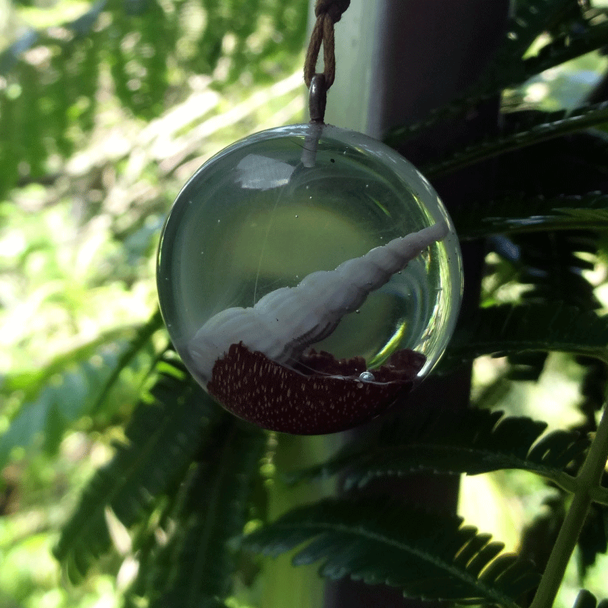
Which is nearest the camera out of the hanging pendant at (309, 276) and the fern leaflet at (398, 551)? The hanging pendant.
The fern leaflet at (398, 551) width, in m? 0.009 m.
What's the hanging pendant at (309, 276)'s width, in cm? 2.9 cm.
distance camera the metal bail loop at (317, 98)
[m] 0.099 m.
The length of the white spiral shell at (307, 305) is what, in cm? 2.7 cm.
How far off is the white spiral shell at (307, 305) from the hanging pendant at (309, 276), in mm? 3 mm.
